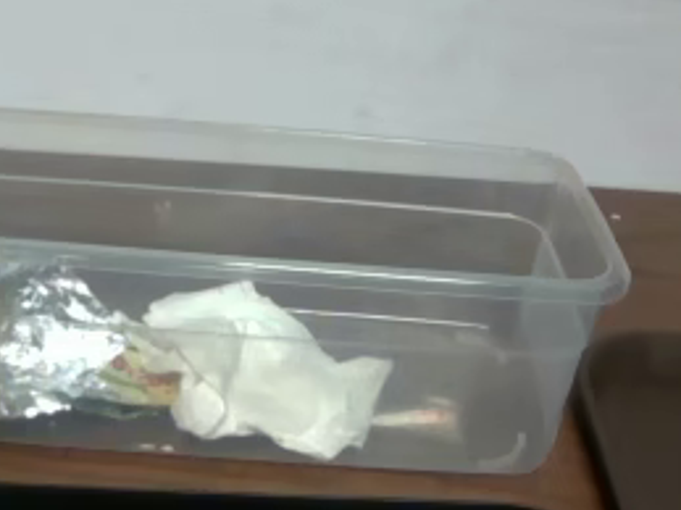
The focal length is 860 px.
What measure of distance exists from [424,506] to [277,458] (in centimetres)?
9.1

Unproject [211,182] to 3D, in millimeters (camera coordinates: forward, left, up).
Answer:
(418, 62, 35)

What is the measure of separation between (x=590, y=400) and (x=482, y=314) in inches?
4.73

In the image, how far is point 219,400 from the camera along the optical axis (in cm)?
33.4

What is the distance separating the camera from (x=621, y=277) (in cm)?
30.6

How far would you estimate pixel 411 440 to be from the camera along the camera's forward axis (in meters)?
0.342

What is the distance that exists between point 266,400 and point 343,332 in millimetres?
48

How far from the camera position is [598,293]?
0.297 m

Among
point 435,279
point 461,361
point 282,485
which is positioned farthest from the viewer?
point 282,485

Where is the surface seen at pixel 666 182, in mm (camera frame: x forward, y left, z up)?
(631, -241, 53)

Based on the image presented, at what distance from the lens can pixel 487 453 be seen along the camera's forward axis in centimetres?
34.4

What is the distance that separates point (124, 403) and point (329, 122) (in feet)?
1.053

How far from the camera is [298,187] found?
0.417 m

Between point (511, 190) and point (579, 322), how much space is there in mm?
117

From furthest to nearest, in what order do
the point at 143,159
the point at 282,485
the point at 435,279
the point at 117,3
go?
the point at 117,3, the point at 143,159, the point at 282,485, the point at 435,279

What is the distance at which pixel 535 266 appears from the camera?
1.340ft

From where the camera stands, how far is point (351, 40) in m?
0.582

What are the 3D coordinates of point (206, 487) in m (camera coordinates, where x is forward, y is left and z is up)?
(0.336, 0.053, -0.093)

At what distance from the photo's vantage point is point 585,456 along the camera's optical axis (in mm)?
366

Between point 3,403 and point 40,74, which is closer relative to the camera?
point 3,403

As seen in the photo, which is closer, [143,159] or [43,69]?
[143,159]

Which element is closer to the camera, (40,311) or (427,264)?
(40,311)

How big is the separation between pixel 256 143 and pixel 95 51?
23.0 centimetres
